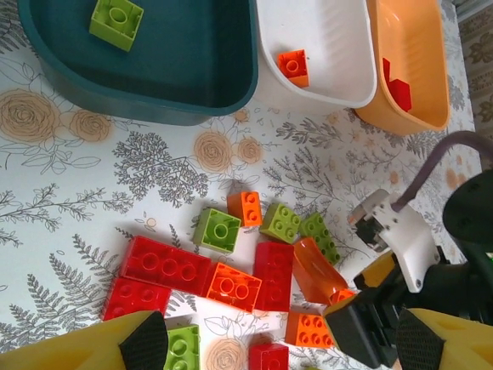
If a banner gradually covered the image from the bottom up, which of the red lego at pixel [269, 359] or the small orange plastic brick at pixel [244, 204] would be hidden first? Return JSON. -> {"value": "the red lego"}
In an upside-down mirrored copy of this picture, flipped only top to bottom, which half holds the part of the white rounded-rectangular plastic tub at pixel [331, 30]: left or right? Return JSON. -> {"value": "right"}
